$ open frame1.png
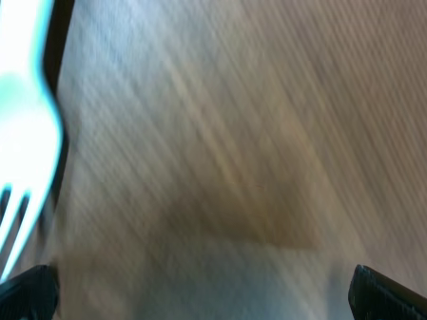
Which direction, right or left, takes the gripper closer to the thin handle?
left

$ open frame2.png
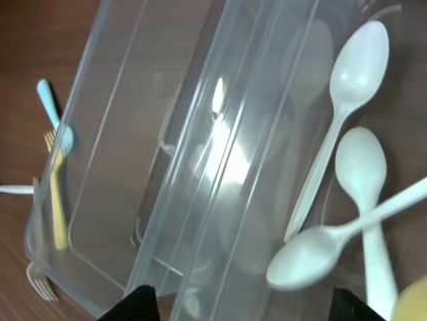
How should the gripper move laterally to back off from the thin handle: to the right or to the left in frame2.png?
left

